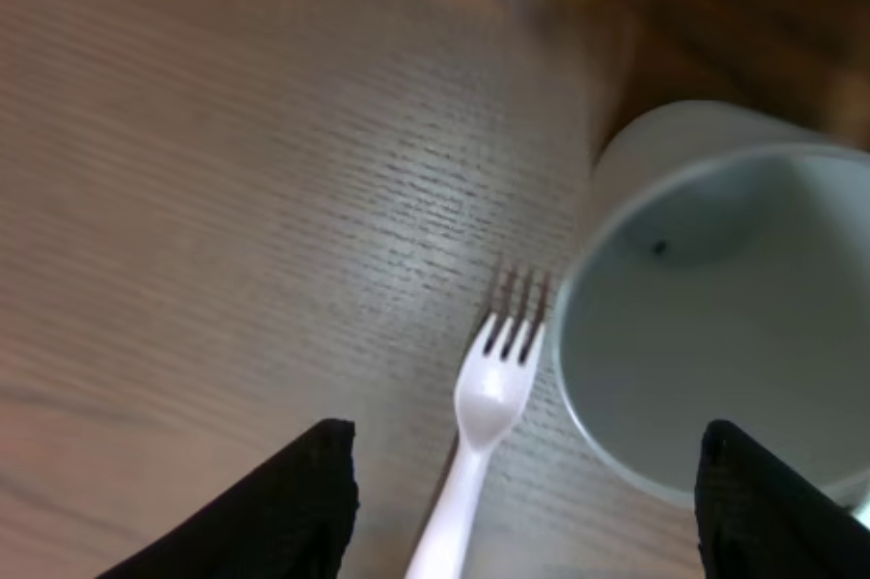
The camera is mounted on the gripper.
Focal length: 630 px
lateral correction for the fork = 3 millimeters to the left
forward reach from the fingertips to the fork = 102 millimeters
